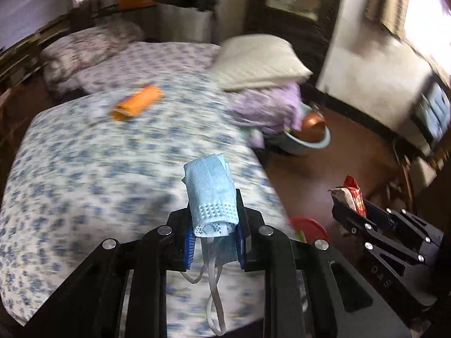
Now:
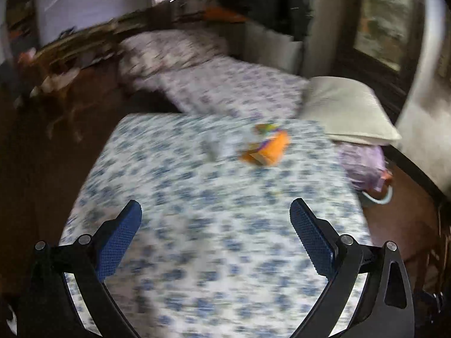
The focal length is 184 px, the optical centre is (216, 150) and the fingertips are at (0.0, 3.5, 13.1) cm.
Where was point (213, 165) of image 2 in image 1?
[91, 129]
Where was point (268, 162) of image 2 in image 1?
[130, 112]
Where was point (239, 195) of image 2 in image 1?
[107, 148]
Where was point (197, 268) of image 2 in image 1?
[71, 215]
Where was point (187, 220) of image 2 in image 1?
[67, 177]
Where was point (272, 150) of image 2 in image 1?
[133, 103]
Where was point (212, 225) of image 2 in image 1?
[83, 176]
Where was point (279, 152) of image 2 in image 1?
[145, 104]
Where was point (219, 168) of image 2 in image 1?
[95, 130]
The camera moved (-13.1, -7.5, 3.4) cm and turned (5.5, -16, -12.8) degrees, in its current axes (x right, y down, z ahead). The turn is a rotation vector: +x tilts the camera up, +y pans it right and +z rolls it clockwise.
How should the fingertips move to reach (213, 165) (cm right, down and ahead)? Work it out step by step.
Match in image 1: (91, 129)
Lens distortion: too large to triangulate
Estimated depth ≈ 30.8 cm
Right of the camera = (x - centre x) × depth / focal length = (213 - 216) × 30.8 / 184 = -0.5 cm
Down from the camera = (y - centre y) × depth / focal length = (165 - 150) × 30.8 / 184 = 2.5 cm
From the fingertips = (right, down, depth) - fingertips = (-0.5, 2.5, 30.8) - (0.0, 3.5, 13.1) = (-0.5, -1.0, 17.7) cm
Between the fingers? no
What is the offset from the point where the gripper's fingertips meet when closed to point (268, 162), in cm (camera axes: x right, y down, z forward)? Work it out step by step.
Match in image 1: (130, 112)
Lens distortion: too large to triangulate
Estimated depth ≈ 28.3 cm
Right of the camera ≈ 8.2 cm
Down from the camera ≈ 1.9 cm
From the fingertips = (right, down, depth) - fingertips = (8.2, 1.9, 28.3) - (0.0, 3.5, 13.1) = (8.2, -1.6, 15.2) cm
Between the fingers? no
